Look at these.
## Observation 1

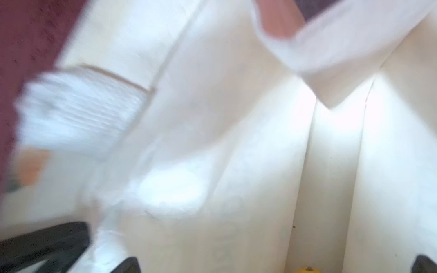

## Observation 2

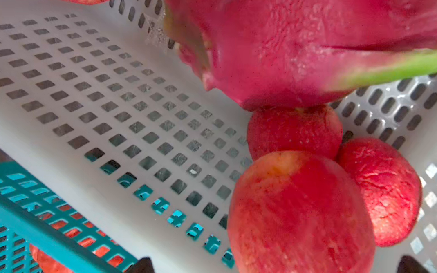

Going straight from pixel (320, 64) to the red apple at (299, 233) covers 0.056 m.
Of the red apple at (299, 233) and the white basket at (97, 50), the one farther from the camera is the white basket.
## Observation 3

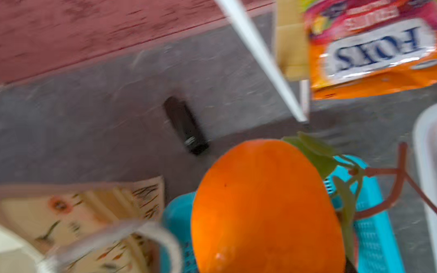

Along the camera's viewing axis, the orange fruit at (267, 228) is 0.075 m out.
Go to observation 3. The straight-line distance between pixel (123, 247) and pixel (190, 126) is 0.197 m.
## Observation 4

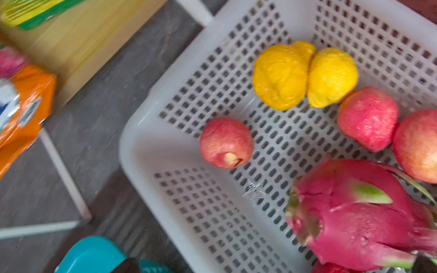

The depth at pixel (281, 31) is 0.307 m.
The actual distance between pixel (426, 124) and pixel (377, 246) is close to 0.101 m.
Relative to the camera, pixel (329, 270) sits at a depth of 0.236 m.
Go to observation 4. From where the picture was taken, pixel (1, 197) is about 0.488 m away.
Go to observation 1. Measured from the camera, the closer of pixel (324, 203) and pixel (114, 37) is pixel (114, 37).
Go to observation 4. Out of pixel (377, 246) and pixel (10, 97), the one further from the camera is pixel (10, 97).
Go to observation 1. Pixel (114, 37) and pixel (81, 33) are 0.010 m apart.
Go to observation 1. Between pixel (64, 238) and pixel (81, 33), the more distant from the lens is pixel (64, 238).
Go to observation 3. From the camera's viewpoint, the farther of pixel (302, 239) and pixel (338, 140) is pixel (338, 140).
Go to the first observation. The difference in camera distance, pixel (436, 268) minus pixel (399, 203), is -0.146 m.
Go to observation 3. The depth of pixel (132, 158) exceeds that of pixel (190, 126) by 0.073 m.
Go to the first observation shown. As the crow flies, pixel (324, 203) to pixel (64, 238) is 0.251 m.
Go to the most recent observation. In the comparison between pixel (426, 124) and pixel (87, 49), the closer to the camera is pixel (426, 124).
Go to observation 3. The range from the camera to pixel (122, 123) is 0.580 m.
